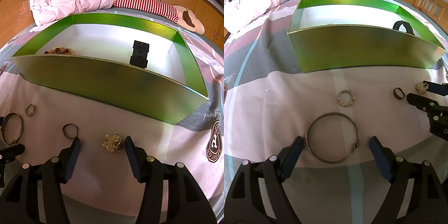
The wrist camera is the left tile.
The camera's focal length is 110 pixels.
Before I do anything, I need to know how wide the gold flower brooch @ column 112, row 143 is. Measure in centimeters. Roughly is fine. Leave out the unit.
2

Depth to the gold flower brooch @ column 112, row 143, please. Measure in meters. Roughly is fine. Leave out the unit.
0.11

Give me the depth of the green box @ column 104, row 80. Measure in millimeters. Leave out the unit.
103

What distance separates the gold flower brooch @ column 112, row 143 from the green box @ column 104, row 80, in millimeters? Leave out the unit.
67

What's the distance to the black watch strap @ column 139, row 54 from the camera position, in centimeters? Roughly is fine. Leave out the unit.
11

